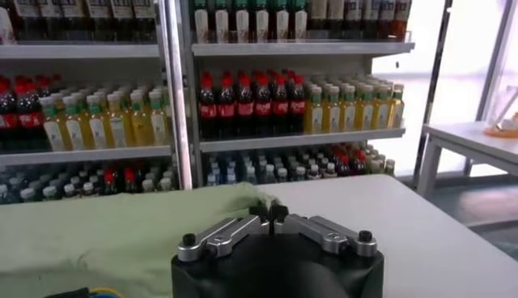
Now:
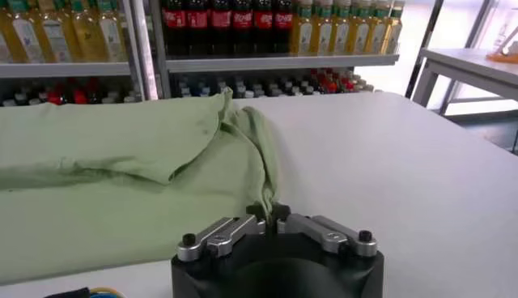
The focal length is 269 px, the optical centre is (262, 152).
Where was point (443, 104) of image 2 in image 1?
[465, 165]
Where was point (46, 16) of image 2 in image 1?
[113, 115]
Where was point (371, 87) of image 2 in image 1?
[383, 156]
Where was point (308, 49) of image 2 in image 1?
[321, 128]
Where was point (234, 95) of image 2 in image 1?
[256, 170]
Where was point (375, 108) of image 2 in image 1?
[367, 191]
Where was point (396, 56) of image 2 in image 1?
[403, 129]
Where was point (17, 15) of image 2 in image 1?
[93, 115]
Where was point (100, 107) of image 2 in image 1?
[154, 195]
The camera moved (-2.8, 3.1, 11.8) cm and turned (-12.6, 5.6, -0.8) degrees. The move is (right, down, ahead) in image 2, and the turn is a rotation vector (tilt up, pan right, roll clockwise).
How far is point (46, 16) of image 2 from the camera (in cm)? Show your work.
In image 1: (113, 115)
Lens distortion: small
Without the rotation = (113, 115) rotated by (12.6, -5.6, 0.8) degrees = (67, 44)
Disparity in y = 44 - 16 = 28 px
Pixels from centre = 44 - 152 = -108 px
Depth = (focal length · move down - pixels from centre · move ahead) / disparity = (269 · 3.1 - (-108) · 11.8) / 28 = (833.9 - (-1274.4)) / 28 = 2108.3 / 28 = 75.3 cm
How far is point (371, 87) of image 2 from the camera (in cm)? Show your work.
In image 1: (383, 156)
Lens distortion: small
Without the rotation = (383, 156) rotated by (12.6, -5.6, 0.8) degrees = (355, 99)
Disparity in x = 355 - 371 = -16 px
Pixels from centre = 355 - 262 = 93 px
Depth = (focal length · move right - pixels from centre · move ahead) / disparity = (269 · (-2.8) - 93 · 11.8) / (-16) = (-753.2 - 1097.4) / (-16) = -1850.6 / (-16) = 115.7 cm
